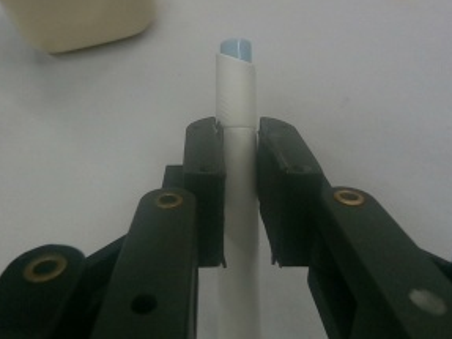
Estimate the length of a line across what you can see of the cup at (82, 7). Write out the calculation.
Real span: about 7.6 cm
Opposite edges: (3, 7), (155, 7)
Apparent span = 155 - 3 = 152 px
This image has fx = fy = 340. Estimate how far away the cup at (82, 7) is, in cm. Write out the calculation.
Depth = focal length * real span / apparent span = 340 * 7.6 / 152 = 17.0 cm
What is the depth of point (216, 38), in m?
0.207
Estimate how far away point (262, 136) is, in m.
0.097
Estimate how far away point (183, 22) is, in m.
0.215
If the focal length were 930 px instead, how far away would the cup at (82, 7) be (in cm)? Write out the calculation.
Depth = focal length * real span / apparent span = 930 * 7.6 / 152 = 46.5 cm
